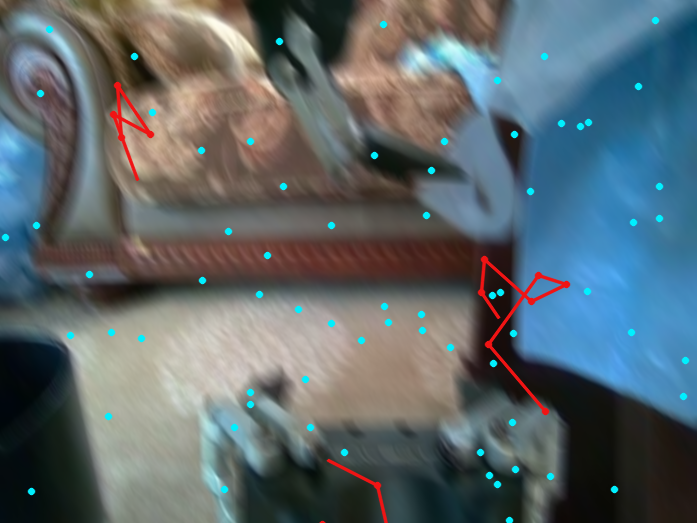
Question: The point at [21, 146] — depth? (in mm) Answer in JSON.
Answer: {"estimate_mm": 1038}

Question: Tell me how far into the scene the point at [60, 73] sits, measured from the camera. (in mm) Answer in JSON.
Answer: {"estimate_mm": 871}

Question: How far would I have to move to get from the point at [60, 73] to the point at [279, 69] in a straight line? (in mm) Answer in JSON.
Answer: {"estimate_mm": 1046}

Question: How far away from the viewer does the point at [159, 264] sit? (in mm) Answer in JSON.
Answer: {"estimate_mm": 969}

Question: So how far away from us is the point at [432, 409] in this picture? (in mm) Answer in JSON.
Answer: {"estimate_mm": 662}

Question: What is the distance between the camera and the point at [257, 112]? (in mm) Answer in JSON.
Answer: {"estimate_mm": 830}

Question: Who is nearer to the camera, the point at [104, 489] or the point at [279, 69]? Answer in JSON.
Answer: {"estimate": "point at [279, 69]"}

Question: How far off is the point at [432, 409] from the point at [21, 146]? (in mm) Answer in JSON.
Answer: {"estimate_mm": 1280}

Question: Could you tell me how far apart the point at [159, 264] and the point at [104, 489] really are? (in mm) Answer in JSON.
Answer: {"estimate_mm": 531}

